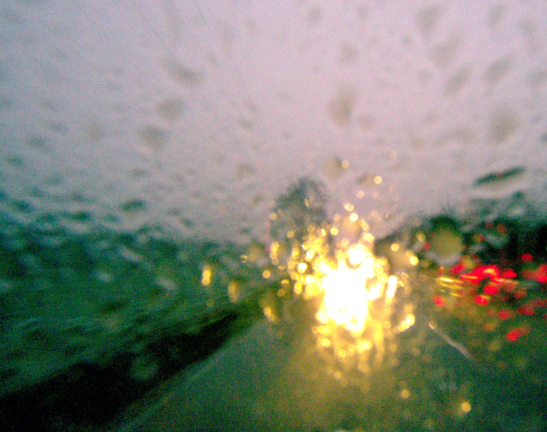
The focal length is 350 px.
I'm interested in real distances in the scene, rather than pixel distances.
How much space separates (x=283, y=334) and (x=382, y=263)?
5726 cm

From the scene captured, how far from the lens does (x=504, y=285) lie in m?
5.98

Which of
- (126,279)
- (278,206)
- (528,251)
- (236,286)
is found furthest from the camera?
(126,279)

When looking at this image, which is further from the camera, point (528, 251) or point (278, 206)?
point (278, 206)

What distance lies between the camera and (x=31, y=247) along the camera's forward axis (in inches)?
224

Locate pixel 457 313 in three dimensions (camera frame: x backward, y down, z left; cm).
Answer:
(-848, 262, -506)

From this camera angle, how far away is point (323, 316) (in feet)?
30.7

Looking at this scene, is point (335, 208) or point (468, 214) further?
point (335, 208)

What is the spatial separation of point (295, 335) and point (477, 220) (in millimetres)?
31158

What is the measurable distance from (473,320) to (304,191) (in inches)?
1400

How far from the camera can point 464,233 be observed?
30897 mm

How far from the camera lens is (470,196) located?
31674mm

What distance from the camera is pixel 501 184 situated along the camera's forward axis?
95.8 feet

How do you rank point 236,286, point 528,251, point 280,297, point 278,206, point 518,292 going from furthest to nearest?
1. point 236,286
2. point 278,206
3. point 528,251
4. point 280,297
5. point 518,292

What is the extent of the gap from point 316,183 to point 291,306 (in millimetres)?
31229

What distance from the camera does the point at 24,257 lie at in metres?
6.08

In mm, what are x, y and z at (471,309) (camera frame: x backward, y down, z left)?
(-7314, 2178, -4740)

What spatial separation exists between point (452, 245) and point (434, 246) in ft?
15.6

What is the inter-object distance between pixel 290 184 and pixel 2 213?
38078 millimetres

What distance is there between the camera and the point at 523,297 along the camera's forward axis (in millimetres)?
5705

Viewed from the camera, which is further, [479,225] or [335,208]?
[335,208]

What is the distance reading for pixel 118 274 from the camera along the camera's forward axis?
3425 inches

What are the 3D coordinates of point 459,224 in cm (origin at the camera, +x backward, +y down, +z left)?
(-3125, 63, -1838)
